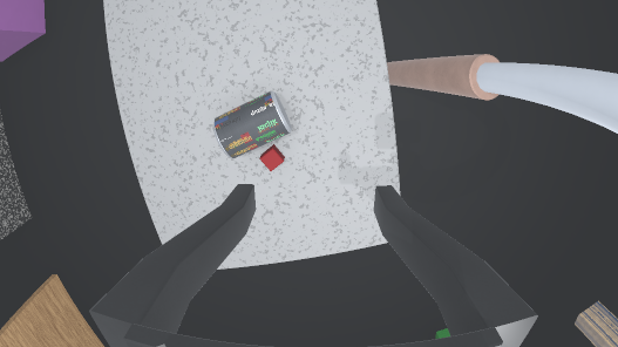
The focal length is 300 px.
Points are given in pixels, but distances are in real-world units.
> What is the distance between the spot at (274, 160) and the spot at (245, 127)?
8.7 cm
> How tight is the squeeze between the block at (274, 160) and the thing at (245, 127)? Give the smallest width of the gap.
1.3 cm
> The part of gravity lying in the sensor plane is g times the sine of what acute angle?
19°
